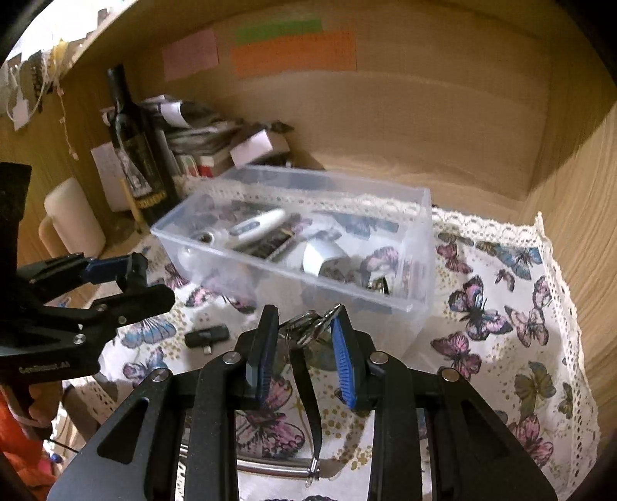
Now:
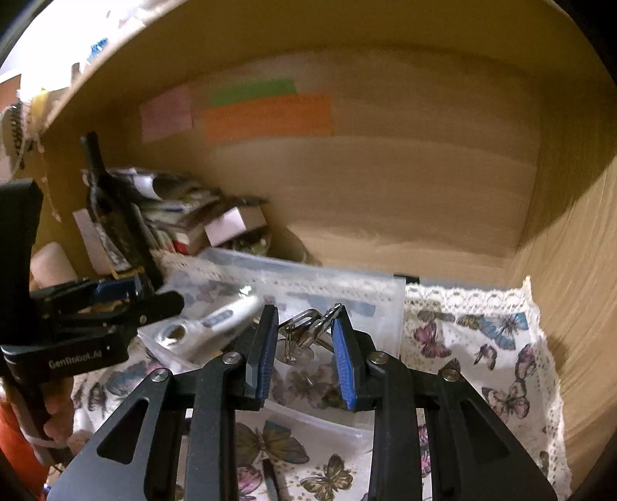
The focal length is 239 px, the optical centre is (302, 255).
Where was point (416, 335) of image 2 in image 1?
[439, 250]
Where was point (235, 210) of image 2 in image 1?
[263, 132]
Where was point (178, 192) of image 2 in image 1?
[203, 122]
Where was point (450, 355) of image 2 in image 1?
[471, 272]
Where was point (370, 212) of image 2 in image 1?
[391, 141]
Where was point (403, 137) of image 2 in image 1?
[422, 75]
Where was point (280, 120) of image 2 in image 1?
[307, 55]
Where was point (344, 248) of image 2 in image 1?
[365, 176]
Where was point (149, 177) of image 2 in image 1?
[178, 103]
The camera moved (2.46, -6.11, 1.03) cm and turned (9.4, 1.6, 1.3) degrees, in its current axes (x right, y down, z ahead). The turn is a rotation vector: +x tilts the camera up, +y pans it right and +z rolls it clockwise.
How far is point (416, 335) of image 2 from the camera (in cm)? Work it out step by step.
Match in image 1: (439, 250)
Lens distortion: too large to triangulate
Depth ≈ 25.0 cm
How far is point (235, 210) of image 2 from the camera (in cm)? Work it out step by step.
Match in image 1: (263, 132)
Lens distortion: too large to triangulate
Depth ≈ 32.3 cm
